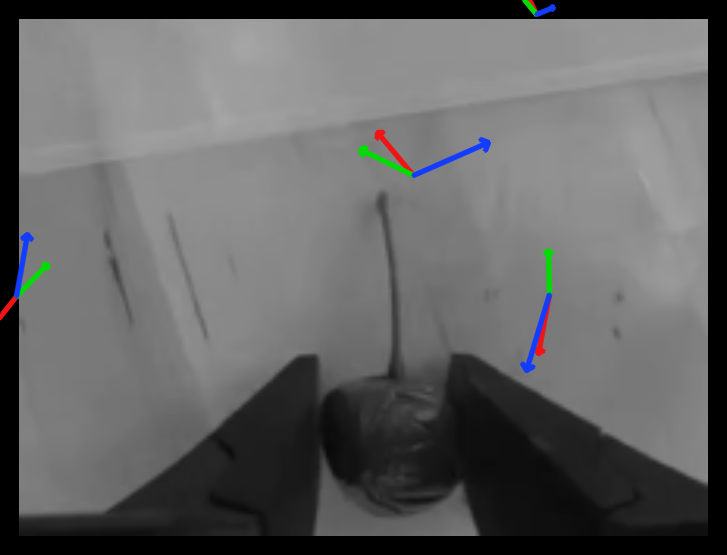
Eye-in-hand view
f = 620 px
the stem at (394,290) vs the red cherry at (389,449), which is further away The stem.
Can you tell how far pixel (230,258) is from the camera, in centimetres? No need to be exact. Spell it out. Eleven centimetres.
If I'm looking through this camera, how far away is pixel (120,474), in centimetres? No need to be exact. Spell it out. Eleven centimetres.
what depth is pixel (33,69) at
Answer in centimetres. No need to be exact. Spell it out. Twelve centimetres.
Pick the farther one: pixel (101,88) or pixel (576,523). Pixel (101,88).
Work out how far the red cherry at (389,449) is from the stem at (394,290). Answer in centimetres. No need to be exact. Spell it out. Three centimetres.
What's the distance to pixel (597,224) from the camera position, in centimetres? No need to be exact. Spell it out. Eleven centimetres.
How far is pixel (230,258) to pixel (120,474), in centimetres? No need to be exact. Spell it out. Four centimetres.
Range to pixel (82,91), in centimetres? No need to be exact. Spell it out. Eleven centimetres.
